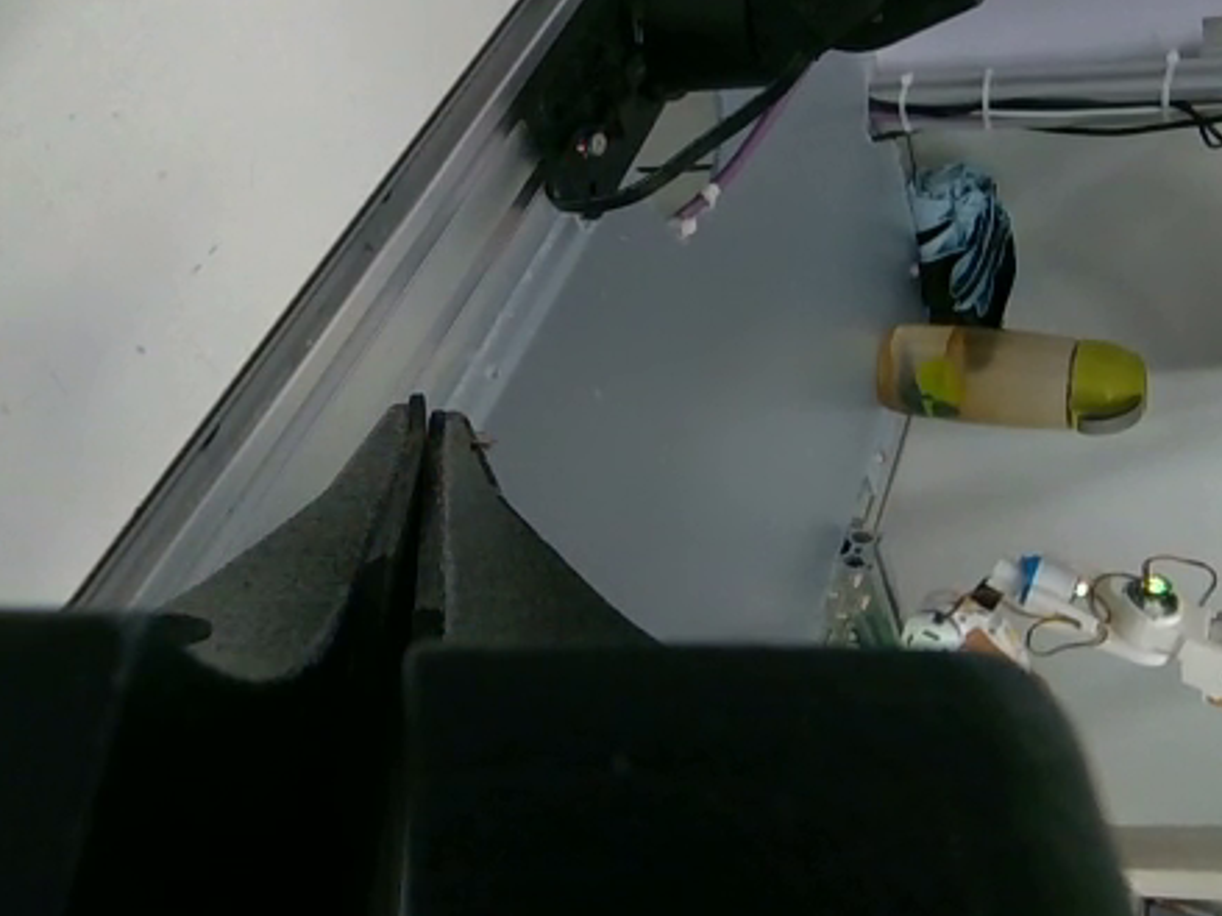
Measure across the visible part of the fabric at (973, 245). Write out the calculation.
Real size ≈ 7.2 cm
Endpoints: (919, 252), (1010, 241)
Size in the image = √((1010 − 919)² + (252 − 241)²) = 92 px
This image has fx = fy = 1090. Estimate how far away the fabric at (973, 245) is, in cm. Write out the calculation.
Distance = focal length × real size ÷ size in the image = 1090 × 7.2 ÷ 92 = 85.3 cm
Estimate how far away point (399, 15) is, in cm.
37.6
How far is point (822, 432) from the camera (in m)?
0.740
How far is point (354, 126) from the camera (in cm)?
36.1
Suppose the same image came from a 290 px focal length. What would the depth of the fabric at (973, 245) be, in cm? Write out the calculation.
Distance = focal length × real size ÷ size in the image = 290 × 7.2 ÷ 92 = 22.7 cm
